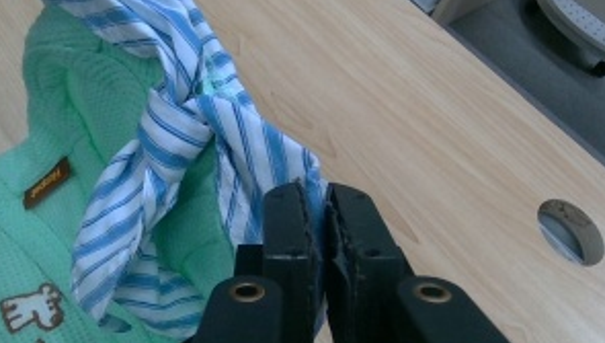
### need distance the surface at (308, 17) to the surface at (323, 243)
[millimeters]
291 mm

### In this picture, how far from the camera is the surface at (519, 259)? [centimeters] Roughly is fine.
28 cm

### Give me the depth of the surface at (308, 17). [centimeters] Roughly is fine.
35 cm

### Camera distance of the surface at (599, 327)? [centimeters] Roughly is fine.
26 cm

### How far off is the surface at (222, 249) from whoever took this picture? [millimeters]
121 mm

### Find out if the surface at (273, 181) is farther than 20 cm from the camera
no

